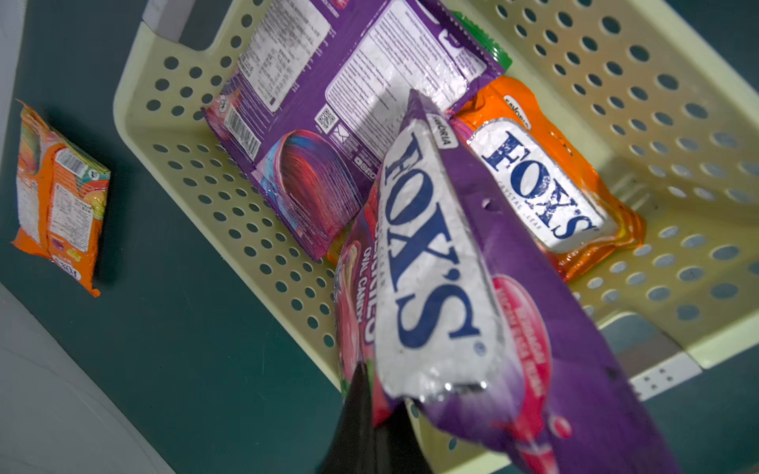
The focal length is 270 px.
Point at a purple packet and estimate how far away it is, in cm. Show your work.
Pixel: (433, 324)
Endpoints: (386, 391), (557, 274)
Apparent size = √((557 − 386)² + (391 − 274)²) = 207 px
Actual size ≈ 4.8 cm
Depth = focal length × actual size / apparent size = 270 × 4.8 / 207 = 6.3 cm
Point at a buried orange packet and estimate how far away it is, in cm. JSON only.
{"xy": [581, 224], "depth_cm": 15.4}
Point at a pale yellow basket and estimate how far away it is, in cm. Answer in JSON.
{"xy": [646, 99], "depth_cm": 11.5}
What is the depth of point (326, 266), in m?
0.209
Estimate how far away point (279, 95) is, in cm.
16.6
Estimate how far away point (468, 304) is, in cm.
6.1
